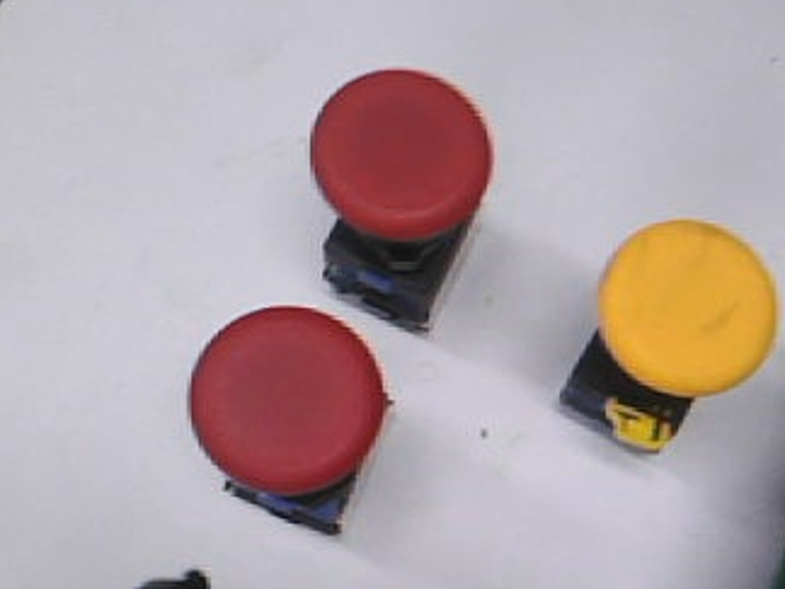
To land on the red button at [400, 144], should the yellow button at [684, 301] move up or down on screen? up
With an aperture of 3 inches, is the gripper wide enough for the red button at [400, 144]? True or false? true
Is the yellow button at [684, 301] wider than 0.64 inches across? True or false? true
Horizontally in the photo, is the path from the yellow button at [684, 301] to the red button at [400, 144] to the right or to the left? left
